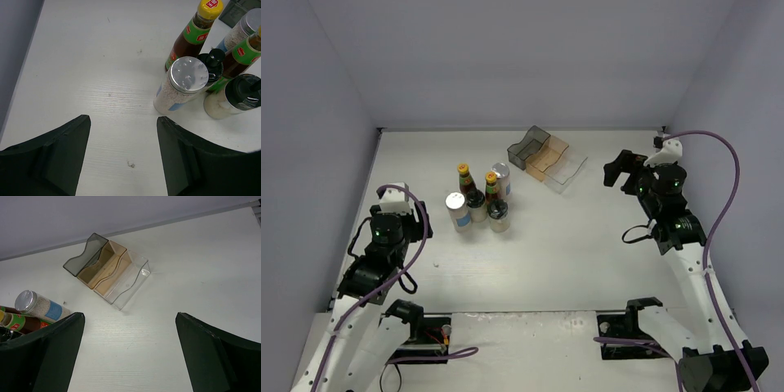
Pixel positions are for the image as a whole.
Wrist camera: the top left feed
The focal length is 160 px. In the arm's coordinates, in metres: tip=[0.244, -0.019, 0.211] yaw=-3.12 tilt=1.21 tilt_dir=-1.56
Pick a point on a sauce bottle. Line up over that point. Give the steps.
Sauce bottle: at (195, 33)
Going straight down, the gripper lands at: (123, 139)
Gap right in the image ≈ 0.113 m
Gap up in the image ≈ 0.153 m
Image right, in the arm's axes = (cos(yaw), sin(yaw)) = (cos(-3.12), sin(-3.12)) = (-1.000, -0.022)
Image up, in the arm's axes = (-sin(yaw), cos(yaw)) = (0.022, -1.000)
Move = gap right * image right + gap up * image up = 0.113 * (-1.000, -0.022) + 0.153 * (0.022, -1.000) = (-0.110, -0.155) m
Target = tip + move = (0.244, -0.019) + (-0.110, -0.155) = (0.134, -0.174) m
Length of the move = sqrt((-0.110)^2 + (-0.155)^2) = 0.190 m
Lined up before moving (within 0.02 m)? 0.190 >= 0.02, so no
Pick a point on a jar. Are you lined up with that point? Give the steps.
Jar: at (240, 97)
Going straight down, the gripper lands at: (123, 139)
Gap right in the image ≈ 0.194 m
Gap up in the image ≈ 0.060 m
Image right, in the arm's axes = (cos(yaw), sin(yaw)) = (cos(-3.12), sin(-3.12)) = (-1.000, -0.022)
Image up, in the arm's axes = (-sin(yaw), cos(yaw)) = (0.022, -1.000)
Move = gap right * image right + gap up * image up = 0.194 * (-1.000, -0.022) + 0.060 * (0.022, -1.000) = (-0.193, -0.064) m
Target = tip + move = (0.244, -0.019) + (-0.193, -0.064) = (0.051, -0.083) m
Length of the move = sqrt((-0.193)^2 + (-0.064)^2) = 0.203 m
Lined up (within 0.02 m)? 0.203 >= 0.02, so no
